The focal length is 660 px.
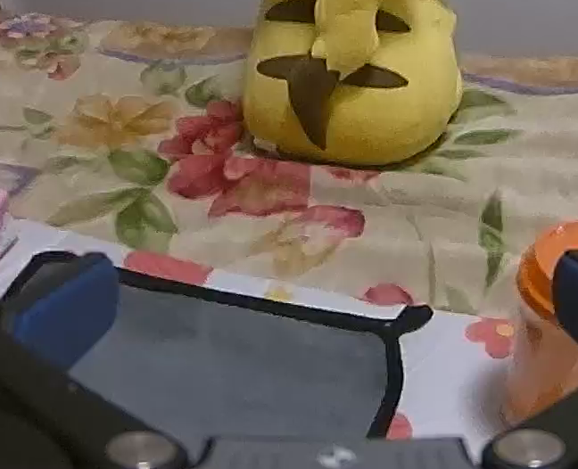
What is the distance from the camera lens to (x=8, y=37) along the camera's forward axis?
0.964 metres

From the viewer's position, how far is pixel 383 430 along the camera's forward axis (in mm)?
405

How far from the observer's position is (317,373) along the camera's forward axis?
0.447 meters

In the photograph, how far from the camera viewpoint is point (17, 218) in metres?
0.647

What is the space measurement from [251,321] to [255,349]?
1.13 inches

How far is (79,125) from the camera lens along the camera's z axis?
2.625 ft

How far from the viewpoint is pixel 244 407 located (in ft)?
1.385

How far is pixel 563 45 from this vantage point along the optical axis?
1565mm

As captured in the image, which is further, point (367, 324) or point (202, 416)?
point (367, 324)

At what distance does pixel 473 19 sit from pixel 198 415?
145.5 centimetres

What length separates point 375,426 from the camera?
0.408 metres

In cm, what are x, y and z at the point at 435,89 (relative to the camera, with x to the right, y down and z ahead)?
(15.8, -15.4, 68.5)

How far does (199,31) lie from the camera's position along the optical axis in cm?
101.1

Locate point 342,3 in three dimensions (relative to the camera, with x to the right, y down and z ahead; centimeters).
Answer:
(4.8, -21.4, 58.5)

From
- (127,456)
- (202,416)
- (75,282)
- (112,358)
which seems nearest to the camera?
(127,456)

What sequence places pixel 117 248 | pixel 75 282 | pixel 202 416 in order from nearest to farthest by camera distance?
pixel 75 282
pixel 202 416
pixel 117 248

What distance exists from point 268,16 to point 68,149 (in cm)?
28.7

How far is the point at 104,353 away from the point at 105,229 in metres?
0.199

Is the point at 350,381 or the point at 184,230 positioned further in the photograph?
the point at 184,230

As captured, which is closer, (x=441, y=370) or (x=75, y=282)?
(x=75, y=282)

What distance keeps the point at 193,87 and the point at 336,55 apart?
1.025ft

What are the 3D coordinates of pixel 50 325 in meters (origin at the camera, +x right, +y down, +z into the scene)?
(-0.040, 0.016, 0.106)

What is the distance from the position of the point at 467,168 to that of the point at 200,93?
1.215ft
